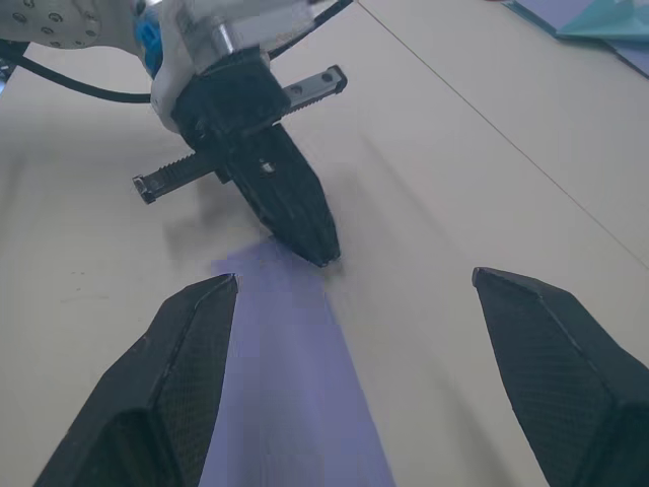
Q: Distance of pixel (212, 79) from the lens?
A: 16.4 centimeters
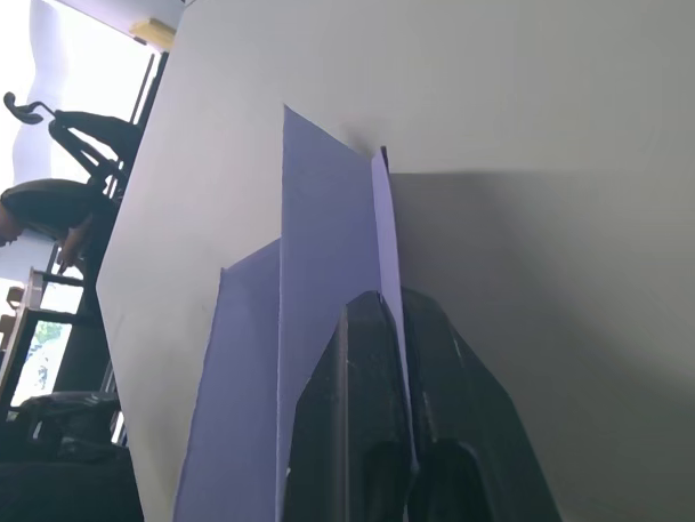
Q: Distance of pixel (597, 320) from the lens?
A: 9.1 centimeters
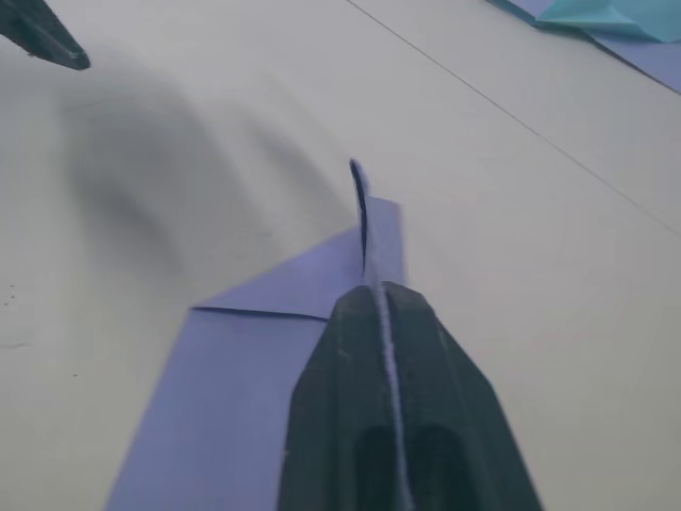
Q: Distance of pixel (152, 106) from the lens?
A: 21.2 centimeters
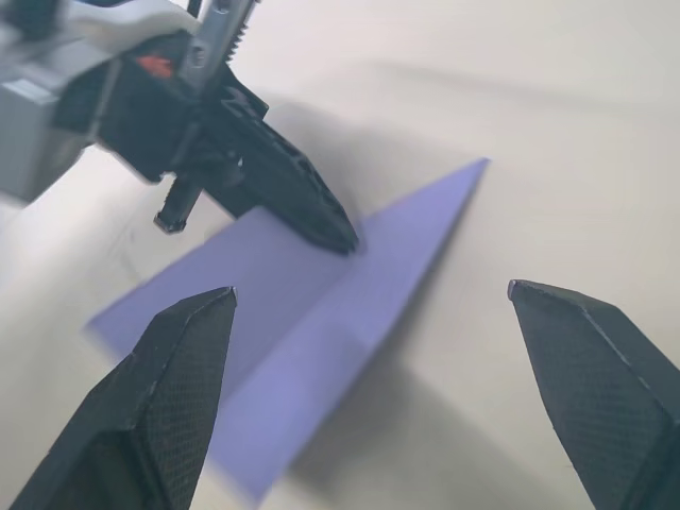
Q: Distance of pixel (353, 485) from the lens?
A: 12.9 centimeters
